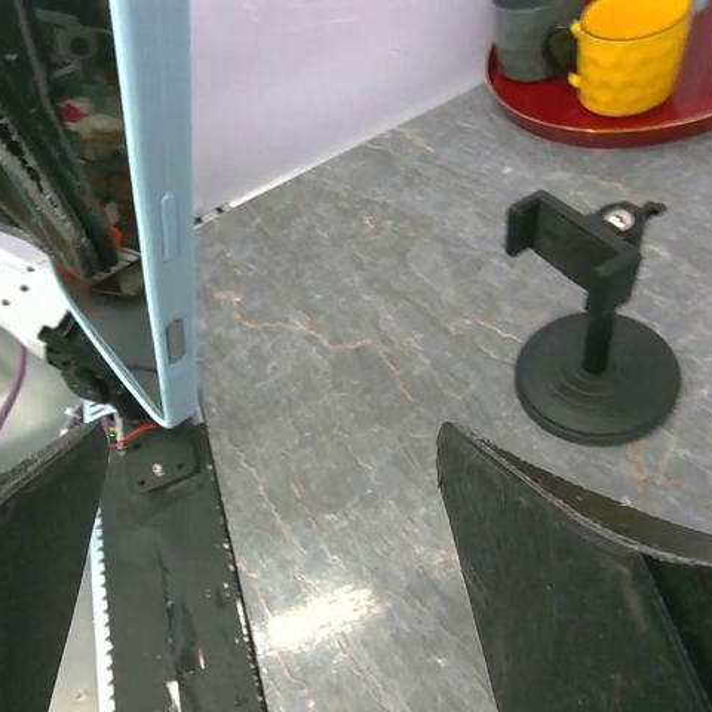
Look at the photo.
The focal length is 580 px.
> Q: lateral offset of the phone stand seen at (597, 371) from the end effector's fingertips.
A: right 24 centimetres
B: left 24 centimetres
A: right 24 centimetres
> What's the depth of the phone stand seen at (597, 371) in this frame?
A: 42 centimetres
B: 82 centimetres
A: 42 centimetres
